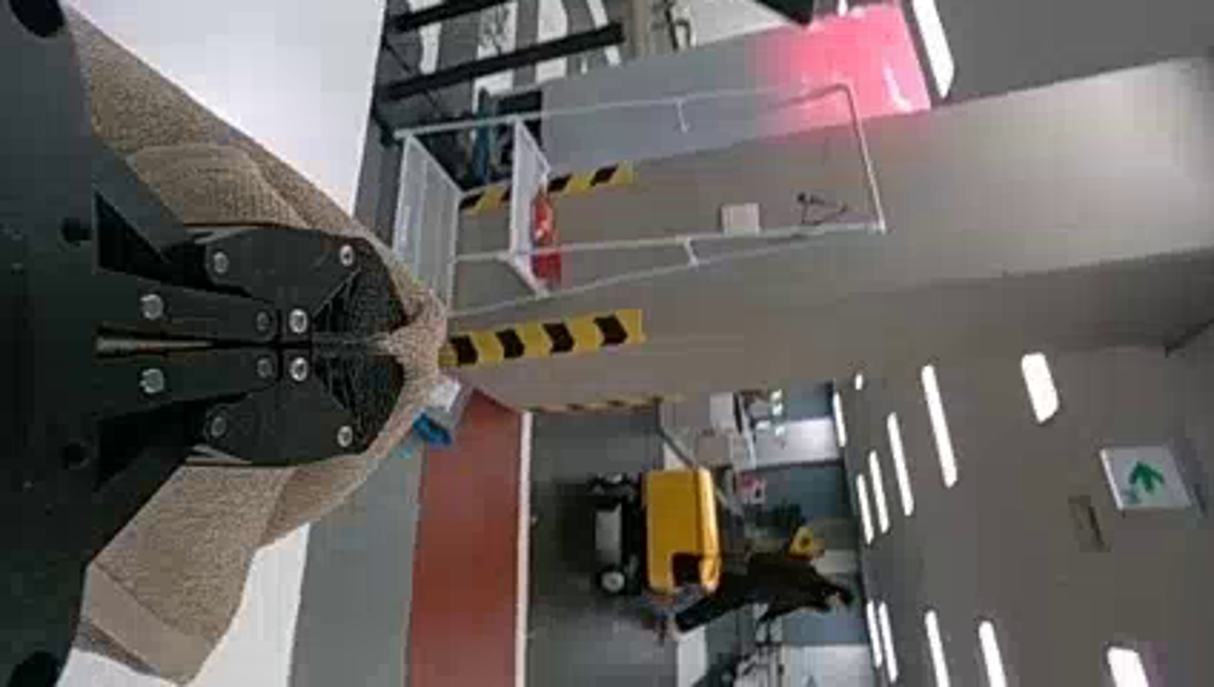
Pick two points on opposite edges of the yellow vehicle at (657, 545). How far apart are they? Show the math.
Physical size: about 72.0 cm
Edge pixels: (652, 474), (662, 594)
Size in pixels = sqrt((662 - 652)^2 + (594 - 474)^2) = 120 px
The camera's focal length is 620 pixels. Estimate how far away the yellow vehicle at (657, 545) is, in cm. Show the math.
Distance from the camera = focal length * physical size / size in pixels = 620 * 72.0 / 120 = 372.0 cm
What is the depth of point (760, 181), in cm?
219.6
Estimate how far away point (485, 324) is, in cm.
226.8
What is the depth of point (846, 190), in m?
2.094
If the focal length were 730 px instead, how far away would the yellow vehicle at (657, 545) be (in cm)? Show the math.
Distance from the camera = focal length * physical size / size in pixels = 730 * 72.0 / 120 = 438.0 cm
